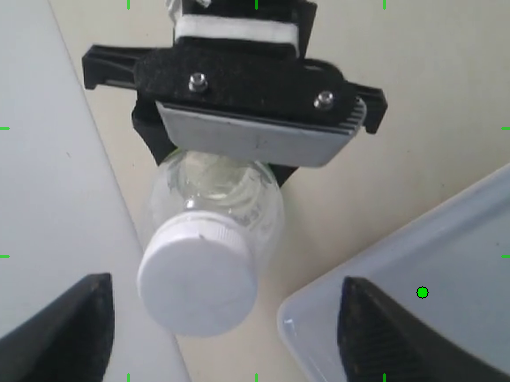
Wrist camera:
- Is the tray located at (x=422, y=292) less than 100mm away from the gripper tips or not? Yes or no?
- no
